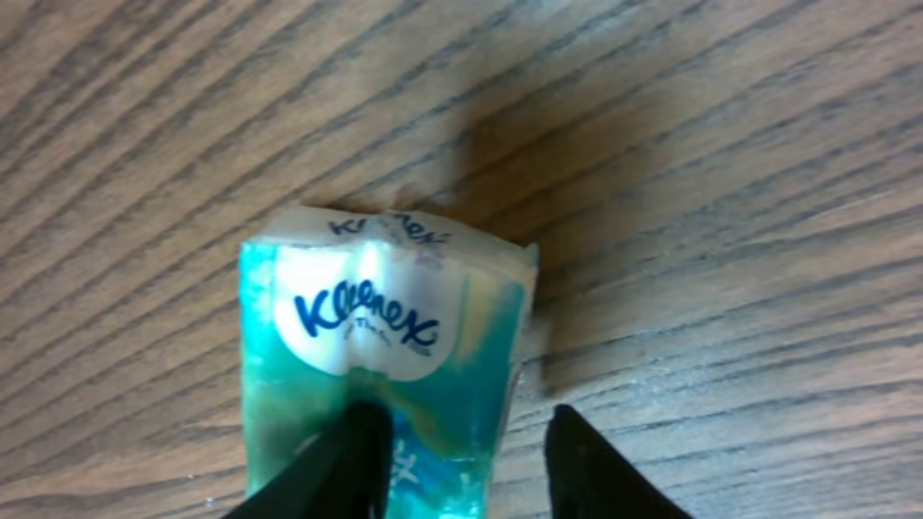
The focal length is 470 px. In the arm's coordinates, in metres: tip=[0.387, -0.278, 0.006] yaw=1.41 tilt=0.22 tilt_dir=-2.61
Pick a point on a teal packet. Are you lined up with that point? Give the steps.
Teal packet: at (385, 296)
Going straight down, the gripper lands at: (458, 426)
Offset right in the picture: about -0.011 m
Offset up in the picture: about 0.031 m
Picture right, in the arm's axes = (cos(yaw), sin(yaw)) = (cos(1.41), sin(1.41)) = (0.160, 0.987)
Picture up, in the arm's axes = (-sin(yaw), cos(yaw)) = (-0.987, 0.160)
Move = offset right * picture right + offset up * picture up = -0.011 * (0.160, 0.987) + 0.031 * (-0.987, 0.160) = (-0.032, -0.006) m
New position = tip + move = (0.387, -0.278) + (-0.032, -0.006) = (0.355, -0.284) m
Length of the move = sqrt((-0.032)^2 + (-0.006)^2) = 0.033 m
Lined up (within 0.02 m)? 0.033 >= 0.02, so no
